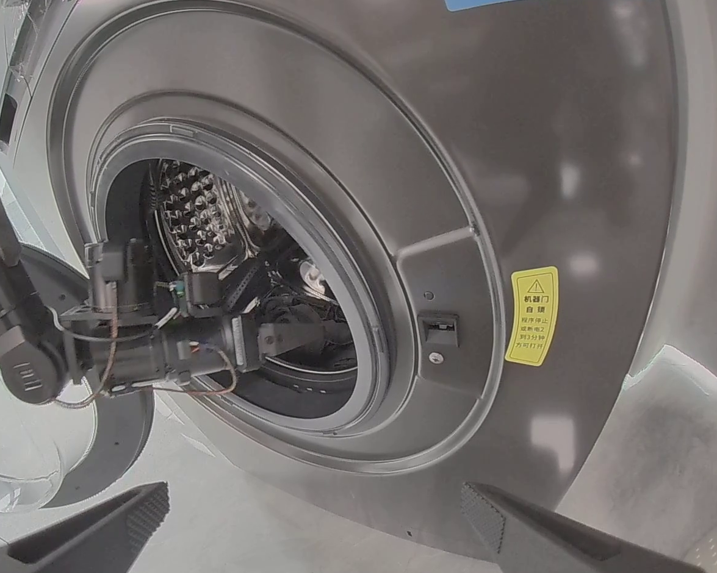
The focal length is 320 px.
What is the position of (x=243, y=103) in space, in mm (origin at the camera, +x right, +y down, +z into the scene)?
(-51, -87, 133)

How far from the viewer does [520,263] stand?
0.123m

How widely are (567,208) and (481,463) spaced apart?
194mm

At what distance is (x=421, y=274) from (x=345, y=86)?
89mm

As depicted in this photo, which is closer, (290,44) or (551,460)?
(290,44)

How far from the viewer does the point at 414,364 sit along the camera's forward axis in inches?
7.51

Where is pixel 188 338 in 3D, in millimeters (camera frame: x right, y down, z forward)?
(-141, 41, 238)

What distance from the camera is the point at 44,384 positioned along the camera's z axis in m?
0.163

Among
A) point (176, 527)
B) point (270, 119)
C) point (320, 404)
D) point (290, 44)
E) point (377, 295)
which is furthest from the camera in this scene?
point (176, 527)

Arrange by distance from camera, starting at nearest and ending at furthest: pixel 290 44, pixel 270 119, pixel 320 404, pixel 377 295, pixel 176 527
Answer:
pixel 290 44 < pixel 270 119 < pixel 377 295 < pixel 320 404 < pixel 176 527

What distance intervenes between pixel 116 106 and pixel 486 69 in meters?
0.211

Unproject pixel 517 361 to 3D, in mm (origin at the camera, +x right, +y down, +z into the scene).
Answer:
(80, 36, 150)

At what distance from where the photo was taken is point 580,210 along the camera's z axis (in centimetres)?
10.3

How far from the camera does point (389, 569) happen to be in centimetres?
38.9

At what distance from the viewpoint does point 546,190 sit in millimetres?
104

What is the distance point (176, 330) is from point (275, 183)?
161 millimetres

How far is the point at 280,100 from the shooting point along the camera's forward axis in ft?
0.415

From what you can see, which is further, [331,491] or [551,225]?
[331,491]

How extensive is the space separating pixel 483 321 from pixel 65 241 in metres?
0.461

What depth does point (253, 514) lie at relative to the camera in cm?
51.4

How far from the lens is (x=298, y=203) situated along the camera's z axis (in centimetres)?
15.5

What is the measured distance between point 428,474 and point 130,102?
1.200ft

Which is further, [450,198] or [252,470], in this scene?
[252,470]
